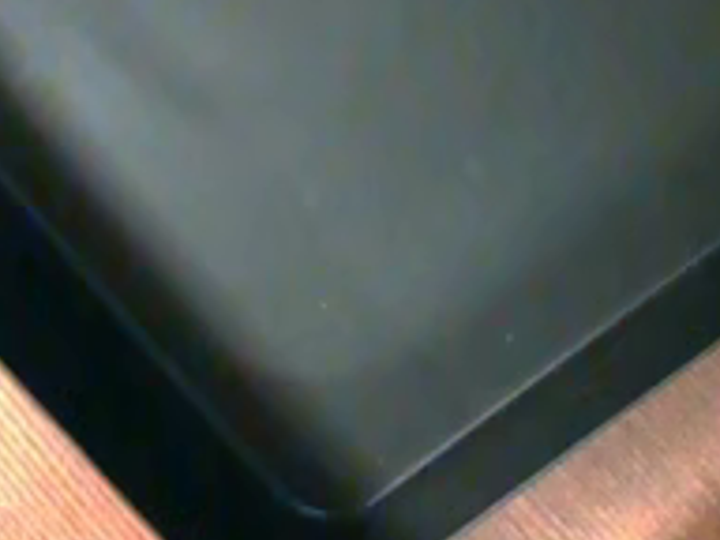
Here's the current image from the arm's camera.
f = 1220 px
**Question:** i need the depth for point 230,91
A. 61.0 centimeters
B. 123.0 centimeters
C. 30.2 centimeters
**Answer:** C

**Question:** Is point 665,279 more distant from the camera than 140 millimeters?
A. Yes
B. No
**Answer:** A

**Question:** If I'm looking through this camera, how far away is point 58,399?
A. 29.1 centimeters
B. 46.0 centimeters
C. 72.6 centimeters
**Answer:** A

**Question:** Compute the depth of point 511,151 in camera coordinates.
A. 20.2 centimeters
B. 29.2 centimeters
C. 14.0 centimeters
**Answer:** B

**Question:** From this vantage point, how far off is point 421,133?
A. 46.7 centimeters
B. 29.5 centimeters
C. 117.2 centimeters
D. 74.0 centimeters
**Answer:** B

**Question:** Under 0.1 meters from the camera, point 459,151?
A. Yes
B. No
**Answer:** B

